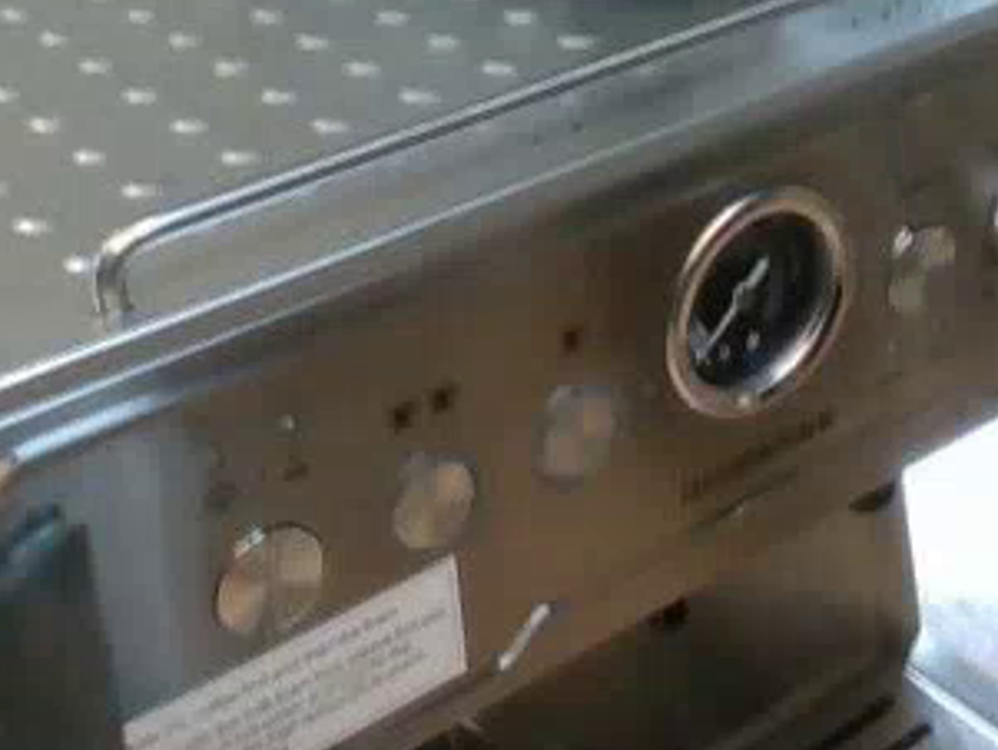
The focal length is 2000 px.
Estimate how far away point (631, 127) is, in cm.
34.0
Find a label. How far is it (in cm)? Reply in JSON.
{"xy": [382, 655], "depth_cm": 33.1}
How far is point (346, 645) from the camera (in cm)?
32.5
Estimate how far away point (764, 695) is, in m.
0.586
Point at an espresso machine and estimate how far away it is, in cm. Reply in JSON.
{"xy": [462, 184], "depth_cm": 32.1}
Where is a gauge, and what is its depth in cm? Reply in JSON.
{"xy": [764, 277], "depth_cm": 36.8}
